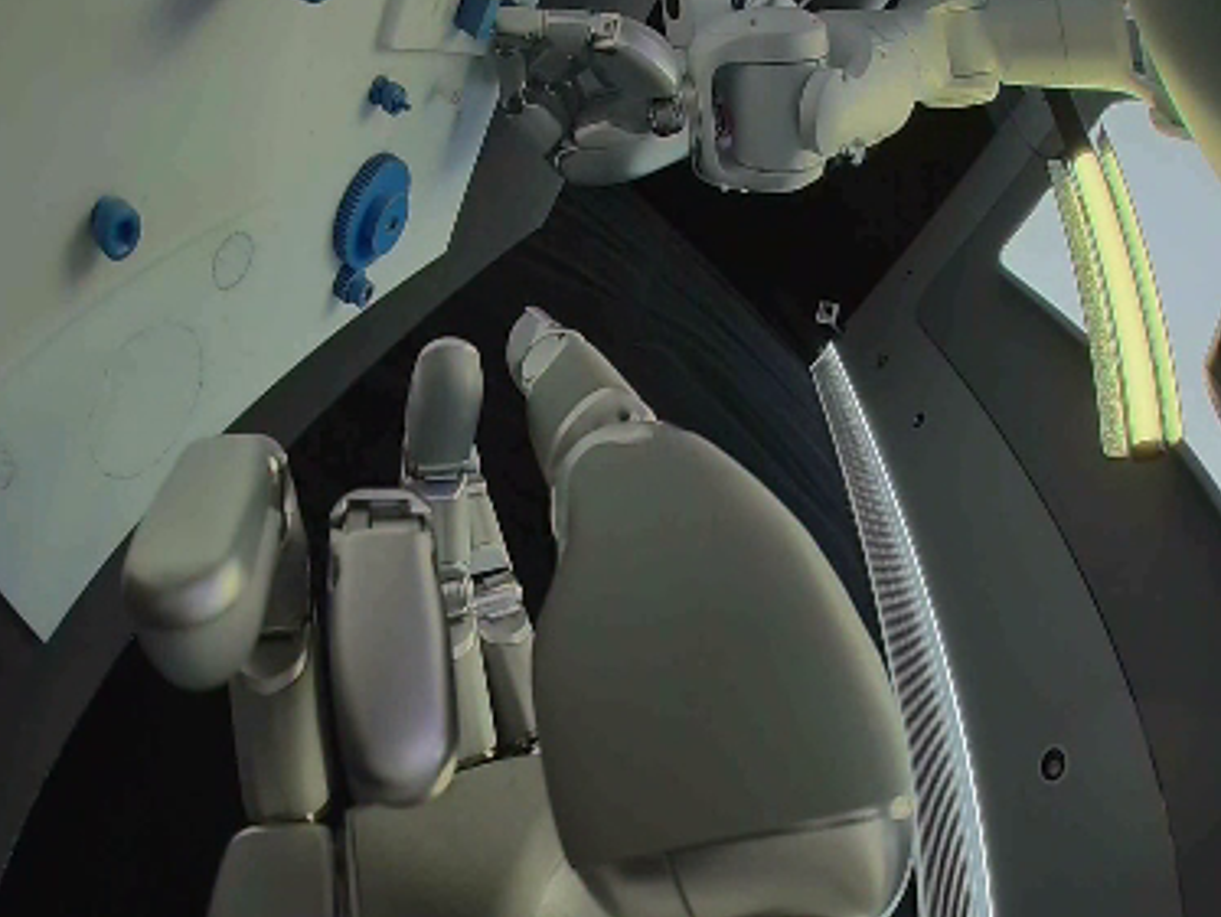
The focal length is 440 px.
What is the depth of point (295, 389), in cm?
27.5
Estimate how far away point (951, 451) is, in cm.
168.0
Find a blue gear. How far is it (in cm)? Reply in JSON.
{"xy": [370, 217], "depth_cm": 22.6}
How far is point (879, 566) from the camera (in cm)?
184.8
